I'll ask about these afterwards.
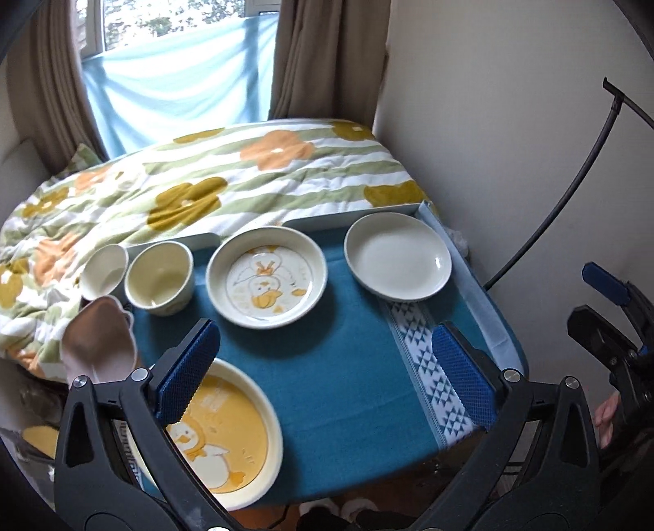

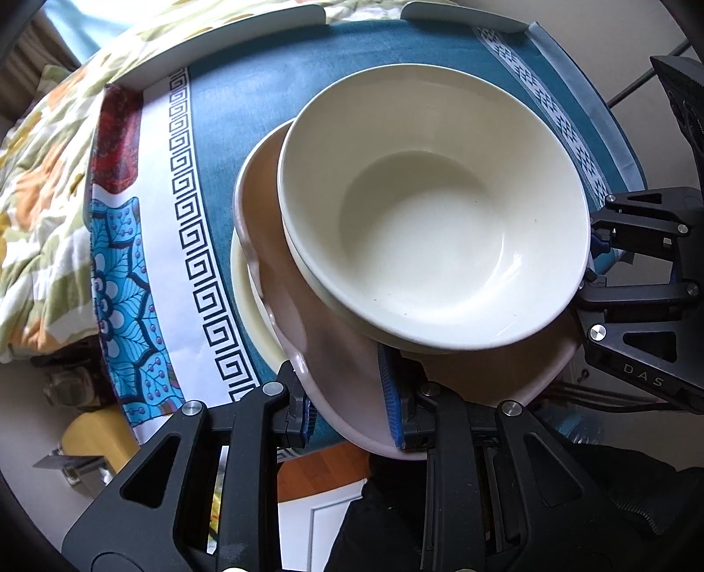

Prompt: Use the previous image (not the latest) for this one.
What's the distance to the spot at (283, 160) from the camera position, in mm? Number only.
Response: 895

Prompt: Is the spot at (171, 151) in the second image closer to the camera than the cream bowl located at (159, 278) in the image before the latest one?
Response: Yes.

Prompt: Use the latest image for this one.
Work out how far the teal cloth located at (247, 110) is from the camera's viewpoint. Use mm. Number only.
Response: 197

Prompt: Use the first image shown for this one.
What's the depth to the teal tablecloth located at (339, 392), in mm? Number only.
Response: 273

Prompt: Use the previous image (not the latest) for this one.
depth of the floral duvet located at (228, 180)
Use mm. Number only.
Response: 807

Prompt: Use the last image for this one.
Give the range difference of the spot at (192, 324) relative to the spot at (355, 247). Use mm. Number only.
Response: 47

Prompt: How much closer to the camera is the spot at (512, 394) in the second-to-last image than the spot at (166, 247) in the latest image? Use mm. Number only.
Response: 118

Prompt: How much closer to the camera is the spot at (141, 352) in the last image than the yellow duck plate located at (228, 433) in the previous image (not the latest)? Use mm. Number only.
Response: 60

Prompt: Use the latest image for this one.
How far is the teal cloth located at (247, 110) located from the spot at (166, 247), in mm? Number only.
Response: 136

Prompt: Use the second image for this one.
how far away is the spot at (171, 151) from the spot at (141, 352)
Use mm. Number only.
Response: 171

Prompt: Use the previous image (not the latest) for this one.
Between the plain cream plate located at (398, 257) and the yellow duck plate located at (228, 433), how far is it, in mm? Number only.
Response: 367

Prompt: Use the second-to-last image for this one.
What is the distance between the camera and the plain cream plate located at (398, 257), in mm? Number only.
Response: 418

